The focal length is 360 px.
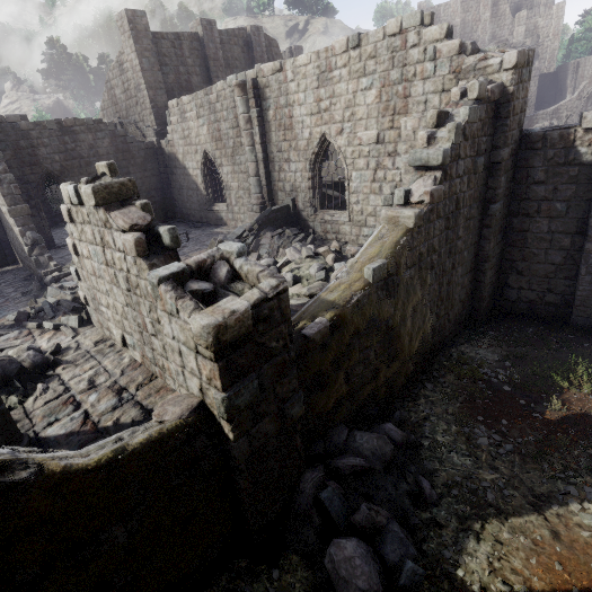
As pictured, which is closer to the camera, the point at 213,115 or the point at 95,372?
the point at 95,372

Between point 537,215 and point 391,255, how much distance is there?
20.8 feet

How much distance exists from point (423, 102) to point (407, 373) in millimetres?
8075

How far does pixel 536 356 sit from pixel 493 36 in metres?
70.4

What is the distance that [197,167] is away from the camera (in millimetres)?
20445

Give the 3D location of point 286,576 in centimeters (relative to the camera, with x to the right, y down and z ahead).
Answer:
(-15, 436, 560)

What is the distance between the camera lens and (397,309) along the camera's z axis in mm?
8339

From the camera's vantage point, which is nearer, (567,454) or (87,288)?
(567,454)

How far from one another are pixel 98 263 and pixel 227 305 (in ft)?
14.9

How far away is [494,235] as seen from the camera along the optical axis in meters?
11.1

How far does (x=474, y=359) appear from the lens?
10.5 m

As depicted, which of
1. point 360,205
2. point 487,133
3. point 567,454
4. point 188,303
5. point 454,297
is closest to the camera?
point 188,303

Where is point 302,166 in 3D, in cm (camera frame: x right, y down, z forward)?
(25, -542, 1515)

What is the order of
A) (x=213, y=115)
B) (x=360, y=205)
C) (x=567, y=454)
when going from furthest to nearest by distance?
(x=213, y=115), (x=360, y=205), (x=567, y=454)

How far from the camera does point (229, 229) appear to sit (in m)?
19.5

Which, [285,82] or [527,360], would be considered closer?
[527,360]

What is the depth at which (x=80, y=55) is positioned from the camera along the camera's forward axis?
249 ft

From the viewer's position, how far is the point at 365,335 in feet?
24.6

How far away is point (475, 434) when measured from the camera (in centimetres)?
799

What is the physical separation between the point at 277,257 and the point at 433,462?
27.4 feet

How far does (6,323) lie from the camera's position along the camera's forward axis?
1100 cm

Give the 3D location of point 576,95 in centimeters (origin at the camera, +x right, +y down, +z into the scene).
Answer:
(3351, -2407, 4552)

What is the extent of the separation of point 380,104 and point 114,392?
11526mm
